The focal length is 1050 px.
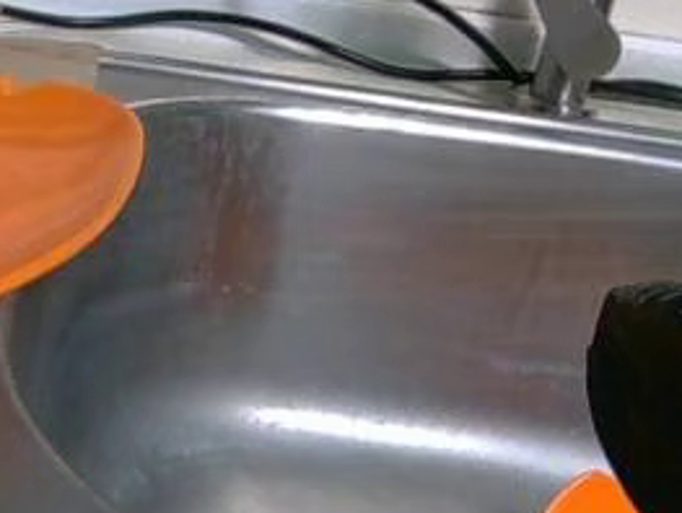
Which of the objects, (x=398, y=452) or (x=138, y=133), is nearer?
(x=138, y=133)

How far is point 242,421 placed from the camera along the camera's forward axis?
0.517m

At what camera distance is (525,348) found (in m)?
0.548

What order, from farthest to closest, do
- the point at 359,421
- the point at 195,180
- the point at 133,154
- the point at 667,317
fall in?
the point at 359,421 > the point at 195,180 > the point at 133,154 > the point at 667,317

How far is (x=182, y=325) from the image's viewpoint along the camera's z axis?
0.491 m

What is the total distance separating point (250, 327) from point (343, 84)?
5.50 inches

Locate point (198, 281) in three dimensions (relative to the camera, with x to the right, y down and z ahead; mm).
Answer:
(-68, 11, 485)

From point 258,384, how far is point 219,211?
9.7 cm

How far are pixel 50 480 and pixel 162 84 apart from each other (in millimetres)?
317

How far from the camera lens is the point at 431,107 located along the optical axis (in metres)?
0.510

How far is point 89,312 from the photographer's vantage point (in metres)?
0.439

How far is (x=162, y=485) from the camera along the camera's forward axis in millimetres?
477

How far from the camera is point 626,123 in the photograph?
54.1cm

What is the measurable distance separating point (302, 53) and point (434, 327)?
164 millimetres

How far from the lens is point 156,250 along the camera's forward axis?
461 mm

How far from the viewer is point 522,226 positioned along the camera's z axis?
0.526m

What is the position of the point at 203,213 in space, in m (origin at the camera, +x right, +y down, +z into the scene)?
(-0.064, -0.020, 0.472)

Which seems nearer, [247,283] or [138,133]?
[138,133]

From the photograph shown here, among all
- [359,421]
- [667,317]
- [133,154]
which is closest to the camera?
[667,317]

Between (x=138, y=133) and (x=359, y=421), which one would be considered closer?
(x=138, y=133)

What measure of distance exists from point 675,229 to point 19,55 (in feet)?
1.068

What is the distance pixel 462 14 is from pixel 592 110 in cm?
9.5

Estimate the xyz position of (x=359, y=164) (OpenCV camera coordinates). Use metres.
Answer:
(0.007, -0.044, 0.499)
